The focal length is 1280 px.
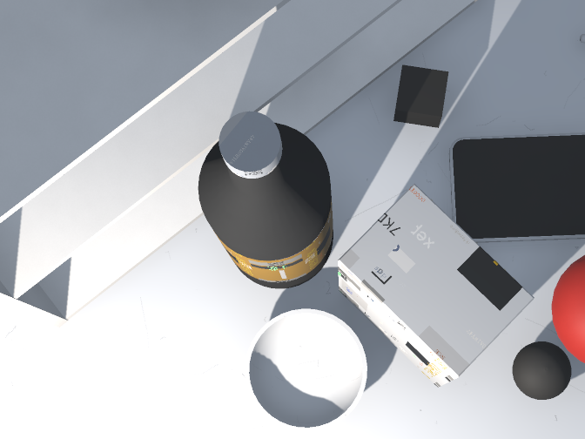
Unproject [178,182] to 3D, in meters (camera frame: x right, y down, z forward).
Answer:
(-0.081, -0.026, 0.919)

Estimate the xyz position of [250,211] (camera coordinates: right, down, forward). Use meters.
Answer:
(-0.023, -0.004, 0.694)

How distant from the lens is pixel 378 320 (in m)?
0.852

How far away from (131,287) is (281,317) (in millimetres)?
114

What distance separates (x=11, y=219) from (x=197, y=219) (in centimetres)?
18.0

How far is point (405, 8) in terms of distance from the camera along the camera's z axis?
3.064ft

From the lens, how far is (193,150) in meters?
0.774

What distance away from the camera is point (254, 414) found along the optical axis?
2.945ft

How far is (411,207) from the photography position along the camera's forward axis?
752 millimetres

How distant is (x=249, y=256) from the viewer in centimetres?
75.6

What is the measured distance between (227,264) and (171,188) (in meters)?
0.068

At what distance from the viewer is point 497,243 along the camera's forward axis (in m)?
0.911

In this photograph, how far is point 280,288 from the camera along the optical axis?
910mm

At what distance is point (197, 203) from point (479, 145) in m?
0.206

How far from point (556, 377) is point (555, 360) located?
0.012 metres

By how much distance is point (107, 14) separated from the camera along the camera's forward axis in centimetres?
63.8

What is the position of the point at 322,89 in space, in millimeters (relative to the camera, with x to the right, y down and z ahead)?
(22, -94, 926)
